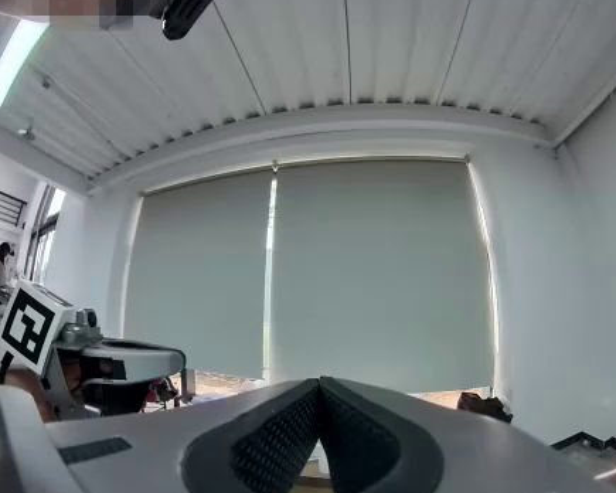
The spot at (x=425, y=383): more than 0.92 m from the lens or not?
yes

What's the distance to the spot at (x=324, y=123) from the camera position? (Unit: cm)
170.3 cm

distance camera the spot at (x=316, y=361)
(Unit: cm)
144.8 cm

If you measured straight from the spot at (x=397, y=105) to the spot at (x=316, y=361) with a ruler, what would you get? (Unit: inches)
87.0 in

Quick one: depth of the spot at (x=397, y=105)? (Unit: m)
1.621 m

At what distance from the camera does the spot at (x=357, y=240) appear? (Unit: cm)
166.2 cm

